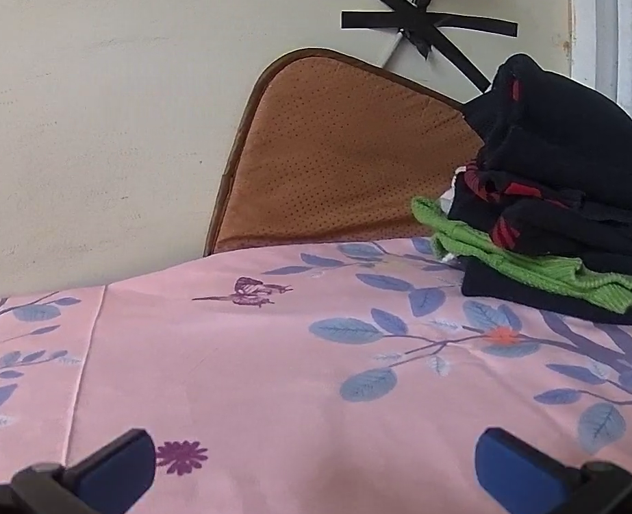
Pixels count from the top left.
the spot at (361,486) to the spot at (630,460) dist (centimetres) ... 13.1
brown perforated cushion in view ... Y.
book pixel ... No book in this image.
pixel of the pink flowered sheet ... (282,365)
